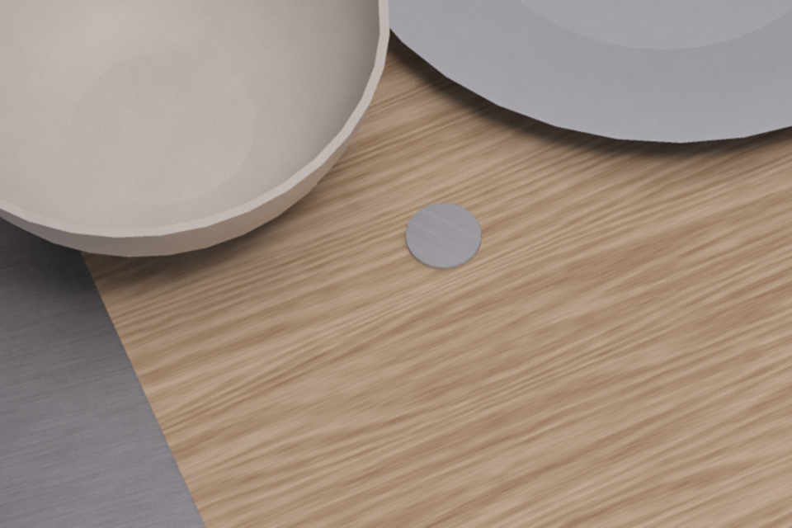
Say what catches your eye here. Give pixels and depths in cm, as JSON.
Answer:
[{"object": "coin", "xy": [443, 236], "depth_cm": 72.3}]

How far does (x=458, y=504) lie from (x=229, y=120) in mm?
160

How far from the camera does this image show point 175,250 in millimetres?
677

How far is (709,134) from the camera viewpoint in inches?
28.29

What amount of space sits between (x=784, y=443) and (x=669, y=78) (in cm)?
13.6

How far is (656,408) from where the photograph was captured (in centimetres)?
69.2

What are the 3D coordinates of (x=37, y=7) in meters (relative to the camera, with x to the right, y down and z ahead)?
(-0.122, -0.087, 0.752)

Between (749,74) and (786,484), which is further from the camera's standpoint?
(749,74)

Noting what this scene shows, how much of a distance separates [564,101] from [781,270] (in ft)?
0.296

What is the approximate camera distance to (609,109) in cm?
73.0

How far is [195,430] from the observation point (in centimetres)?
69.1

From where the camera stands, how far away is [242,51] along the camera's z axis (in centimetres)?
75.9

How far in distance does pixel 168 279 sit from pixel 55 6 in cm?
10.9

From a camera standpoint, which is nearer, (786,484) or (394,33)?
(786,484)

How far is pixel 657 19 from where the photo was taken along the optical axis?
0.765 metres

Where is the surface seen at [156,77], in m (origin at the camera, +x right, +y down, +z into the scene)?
(-0.082, -0.064, 0.756)

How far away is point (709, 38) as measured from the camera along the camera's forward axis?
0.760 m
